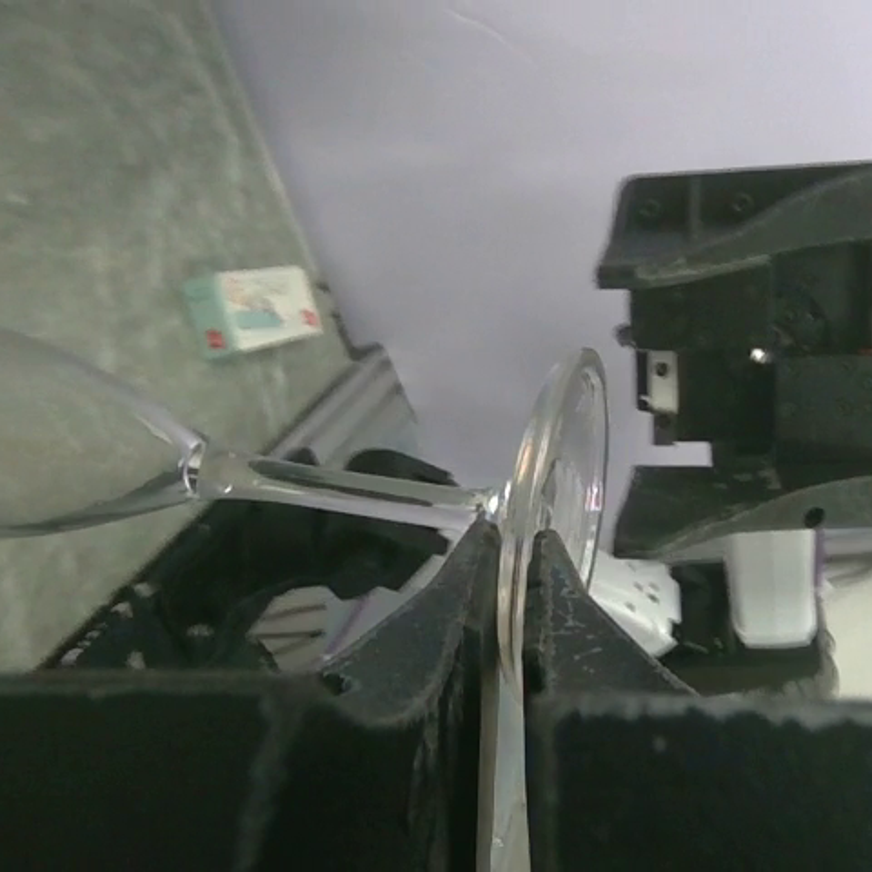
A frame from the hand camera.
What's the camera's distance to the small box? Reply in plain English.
Roughly 564 mm.
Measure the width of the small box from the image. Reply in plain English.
The small box: about 58 mm.
